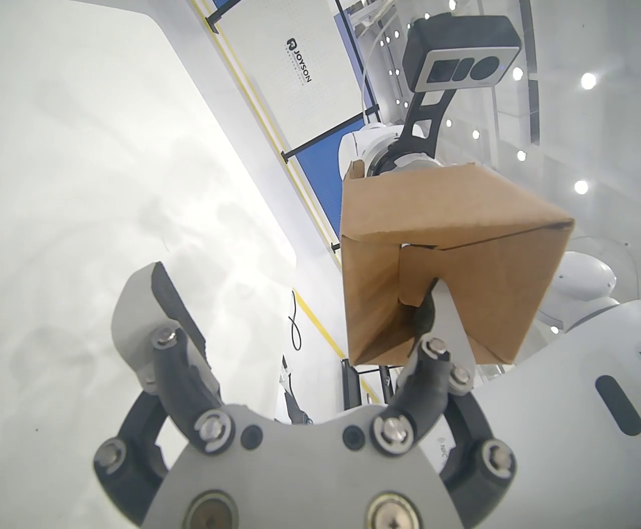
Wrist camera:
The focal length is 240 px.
From where this photo was taken, how far away is pixel (80,406)? Roughly is fine.
Answer: About 17 cm.
Which is nearer to us in this shot, pixel (232,341) or pixel (560,150)?
Answer: Pixel (232,341).
Compare the depth of pixel (68,40) and pixel (537,109); which is closer to the camera?
Answer: Pixel (68,40).
distance camera pixel (286,255)
Roughly is fine.
Answer: About 65 cm.
What depth does the camera see pixel (530,126) at? Roughly is fine.
Answer: About 379 cm.
